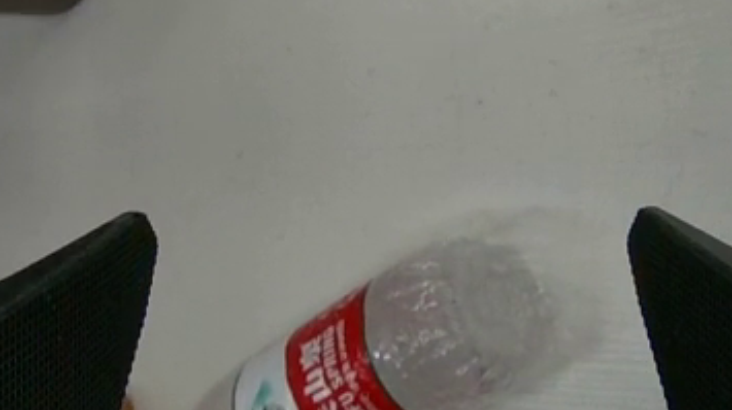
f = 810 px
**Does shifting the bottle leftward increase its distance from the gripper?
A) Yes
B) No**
B) No

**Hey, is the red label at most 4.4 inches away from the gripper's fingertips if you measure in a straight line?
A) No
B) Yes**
A) No

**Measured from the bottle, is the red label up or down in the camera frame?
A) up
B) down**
B) down

